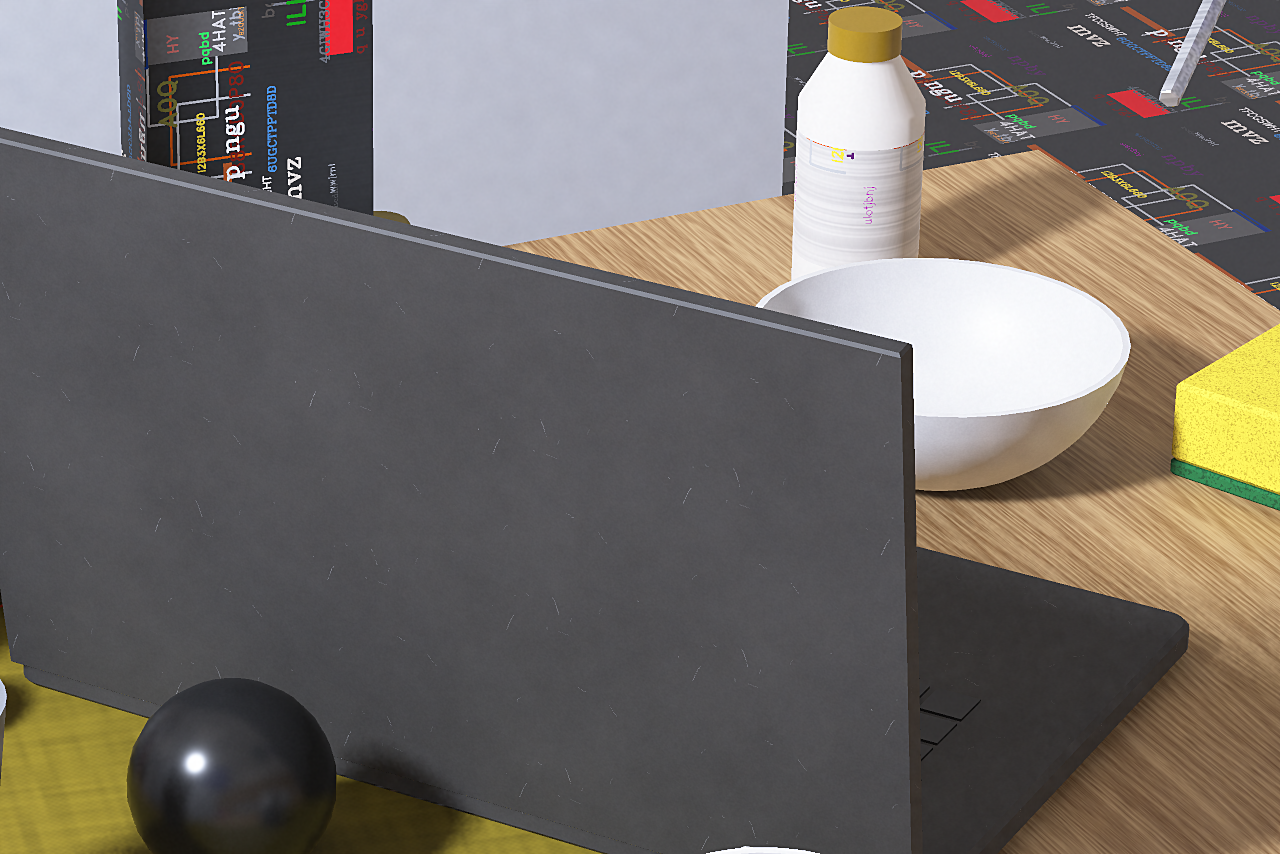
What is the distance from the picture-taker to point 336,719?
60.81 inches

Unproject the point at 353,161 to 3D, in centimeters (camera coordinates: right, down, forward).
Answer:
(-11.5, -10.6, 187.5)

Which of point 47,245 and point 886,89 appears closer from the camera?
point 47,245

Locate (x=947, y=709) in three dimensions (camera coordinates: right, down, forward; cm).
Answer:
(10.4, 9.6, 158.3)

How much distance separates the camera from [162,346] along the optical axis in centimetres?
149.5

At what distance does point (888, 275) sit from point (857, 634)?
0.443 m

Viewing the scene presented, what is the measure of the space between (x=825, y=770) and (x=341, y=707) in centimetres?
18.1

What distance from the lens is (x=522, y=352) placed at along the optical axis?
142.1 cm

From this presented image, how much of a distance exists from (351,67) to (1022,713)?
0.438 metres

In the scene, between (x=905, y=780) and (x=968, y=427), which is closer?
(x=905, y=780)

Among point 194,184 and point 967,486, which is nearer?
point 194,184

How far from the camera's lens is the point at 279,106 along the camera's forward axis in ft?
6.072

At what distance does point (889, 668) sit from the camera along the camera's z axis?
141.4 cm

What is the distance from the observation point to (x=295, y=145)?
186.1 centimetres

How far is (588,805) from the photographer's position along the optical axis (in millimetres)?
1508

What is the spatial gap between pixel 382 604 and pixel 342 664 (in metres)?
0.034

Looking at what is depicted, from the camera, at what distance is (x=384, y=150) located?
7.288 ft
